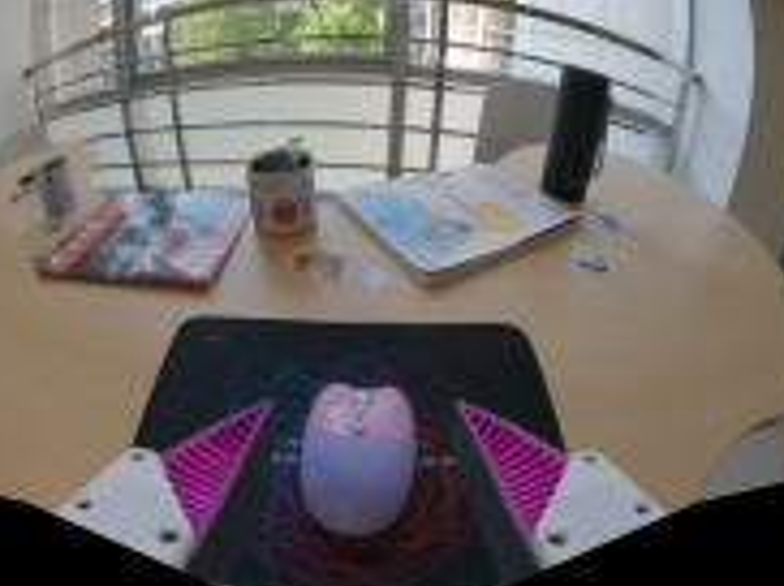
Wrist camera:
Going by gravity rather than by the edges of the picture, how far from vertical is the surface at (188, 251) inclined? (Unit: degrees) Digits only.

90

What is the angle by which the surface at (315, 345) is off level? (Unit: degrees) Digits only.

1

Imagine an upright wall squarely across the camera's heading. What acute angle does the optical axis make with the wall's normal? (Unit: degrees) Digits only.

40

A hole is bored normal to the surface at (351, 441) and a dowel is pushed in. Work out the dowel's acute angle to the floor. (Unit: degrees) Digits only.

84

